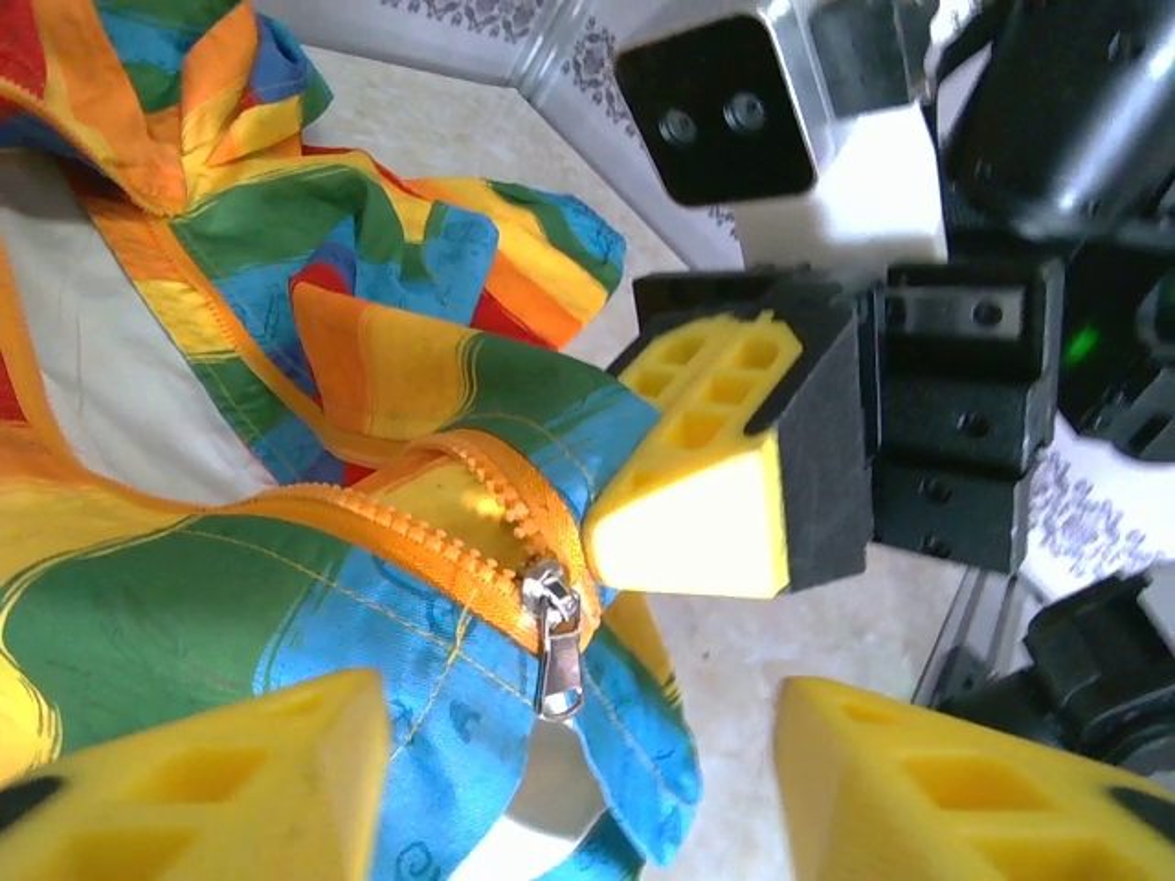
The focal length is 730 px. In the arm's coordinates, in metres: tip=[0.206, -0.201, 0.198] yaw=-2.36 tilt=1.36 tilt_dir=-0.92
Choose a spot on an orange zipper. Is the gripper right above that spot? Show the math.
Orange zipper: pixel (414, 524)
Where the gripper would land: (443, 824)
Offset right in the picture: about -0.023 m
Offset up in the picture: about 0.037 m
Picture right, in the arm's axes = (cos(yaw), sin(yaw)) = (cos(-2.36), sin(-2.36)) = (-0.710, -0.704)
Picture up, in the arm's axes = (-sin(yaw), cos(yaw)) = (0.704, -0.710)
Move = offset right * picture right + offset up * picture up = -0.023 * (-0.710, -0.704) + 0.037 * (0.704, -0.710) = (0.042, -0.010) m
New position = tip + move = (0.206, -0.201) + (0.042, -0.010) = (0.248, -0.211) m
Distance to move = sqrt(0.042^2 + (-0.010)^2) = 0.043 m
Lined up (within 0.02 m)? 0.043 >= 0.02, so no
